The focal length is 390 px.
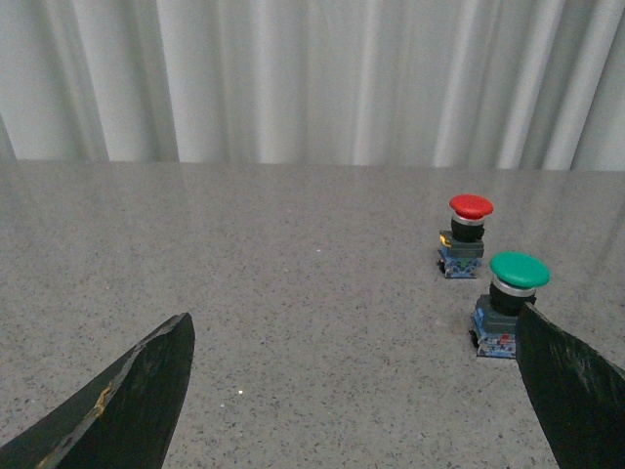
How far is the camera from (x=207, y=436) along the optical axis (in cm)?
23.3

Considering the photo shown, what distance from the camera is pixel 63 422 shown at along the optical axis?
6.3cm

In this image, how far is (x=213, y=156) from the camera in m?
0.671

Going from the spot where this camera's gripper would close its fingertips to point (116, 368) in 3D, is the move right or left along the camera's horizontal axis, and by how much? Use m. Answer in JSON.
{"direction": "left", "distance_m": 0.047}

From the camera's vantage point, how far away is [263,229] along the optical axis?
1.515 ft

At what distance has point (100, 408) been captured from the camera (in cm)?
6.5

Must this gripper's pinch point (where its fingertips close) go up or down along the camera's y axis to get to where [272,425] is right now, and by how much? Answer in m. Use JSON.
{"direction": "down", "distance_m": 0.093}

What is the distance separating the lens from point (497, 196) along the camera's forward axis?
0.559 meters

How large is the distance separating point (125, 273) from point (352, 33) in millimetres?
462

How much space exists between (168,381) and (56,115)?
732 millimetres

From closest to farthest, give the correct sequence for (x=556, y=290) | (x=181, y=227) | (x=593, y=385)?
(x=593, y=385)
(x=556, y=290)
(x=181, y=227)

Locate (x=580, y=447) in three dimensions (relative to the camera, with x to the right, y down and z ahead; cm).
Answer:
(5.4, 4.2, 7.8)

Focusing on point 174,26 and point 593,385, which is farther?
point 174,26

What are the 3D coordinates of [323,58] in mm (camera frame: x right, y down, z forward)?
(18, -280, 596)

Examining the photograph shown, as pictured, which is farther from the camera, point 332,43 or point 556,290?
point 332,43

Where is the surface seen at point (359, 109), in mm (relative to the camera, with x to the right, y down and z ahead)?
(76, -209, 624)

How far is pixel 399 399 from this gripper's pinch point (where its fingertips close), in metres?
0.183

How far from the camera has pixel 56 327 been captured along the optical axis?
1.025ft

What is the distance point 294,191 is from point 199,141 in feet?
0.687

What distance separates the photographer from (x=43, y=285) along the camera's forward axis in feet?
1.186

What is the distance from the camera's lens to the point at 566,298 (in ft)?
1.161

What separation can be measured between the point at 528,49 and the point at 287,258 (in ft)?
1.617

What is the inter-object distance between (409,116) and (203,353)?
1.671 feet

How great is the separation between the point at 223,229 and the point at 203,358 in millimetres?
202

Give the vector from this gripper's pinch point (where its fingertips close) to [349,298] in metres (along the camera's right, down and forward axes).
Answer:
(0.024, 0.031, 0.248)

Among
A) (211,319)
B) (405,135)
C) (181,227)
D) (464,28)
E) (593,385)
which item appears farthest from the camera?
(405,135)

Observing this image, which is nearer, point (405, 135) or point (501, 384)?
point (501, 384)
